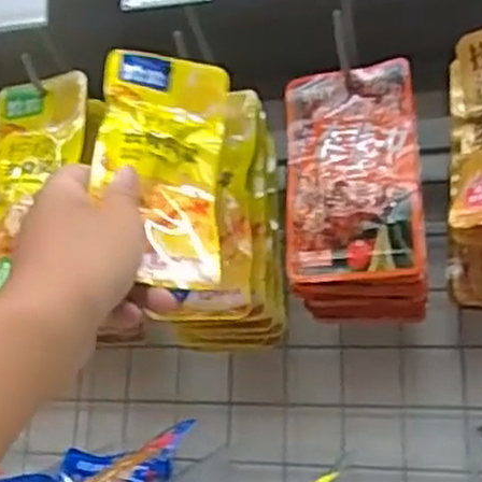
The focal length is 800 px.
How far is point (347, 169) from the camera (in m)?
0.544
